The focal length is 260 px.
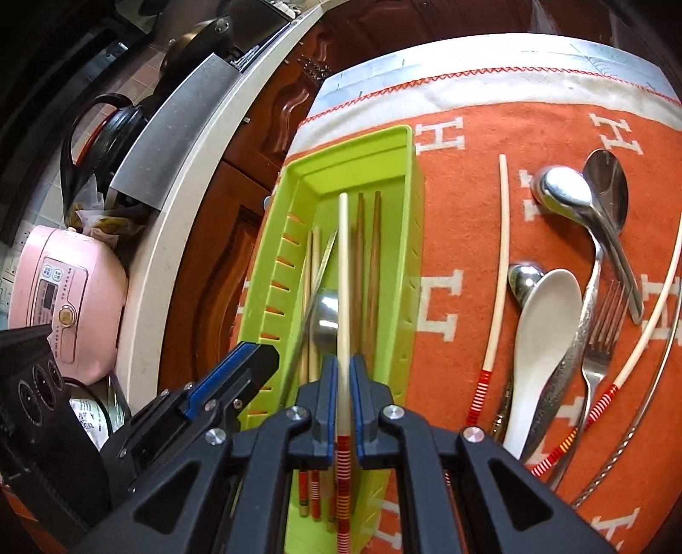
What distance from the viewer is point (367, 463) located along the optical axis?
66mm

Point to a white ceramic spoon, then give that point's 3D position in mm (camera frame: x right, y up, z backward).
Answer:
(545, 316), at (102, -11, -101)

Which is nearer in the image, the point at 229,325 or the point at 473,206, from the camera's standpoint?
the point at 473,206

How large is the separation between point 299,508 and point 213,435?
0.153 metres

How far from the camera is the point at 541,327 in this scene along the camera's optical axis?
0.102 m

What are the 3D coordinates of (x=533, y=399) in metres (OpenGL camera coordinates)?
(0.101, -0.056, -0.101)

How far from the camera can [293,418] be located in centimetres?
7.6

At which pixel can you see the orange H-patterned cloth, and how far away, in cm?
[460,213], 15.9 cm

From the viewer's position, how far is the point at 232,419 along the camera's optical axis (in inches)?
4.07

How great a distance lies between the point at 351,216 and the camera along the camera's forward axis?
0.208 meters

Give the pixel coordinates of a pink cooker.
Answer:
(64, 294)

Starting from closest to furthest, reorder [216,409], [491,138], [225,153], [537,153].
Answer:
[216,409]
[537,153]
[491,138]
[225,153]

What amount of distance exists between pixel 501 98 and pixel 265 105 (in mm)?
402

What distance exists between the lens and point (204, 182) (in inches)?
11.17

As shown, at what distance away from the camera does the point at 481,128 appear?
0.162 m

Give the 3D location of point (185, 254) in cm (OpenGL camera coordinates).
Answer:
(-19.8, 5.0, -28.5)

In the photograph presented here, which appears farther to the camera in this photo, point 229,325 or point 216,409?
point 229,325

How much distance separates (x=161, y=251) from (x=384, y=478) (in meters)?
0.304

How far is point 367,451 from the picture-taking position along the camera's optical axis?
67 millimetres

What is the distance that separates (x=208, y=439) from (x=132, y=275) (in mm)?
377

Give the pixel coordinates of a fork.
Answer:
(601, 336)
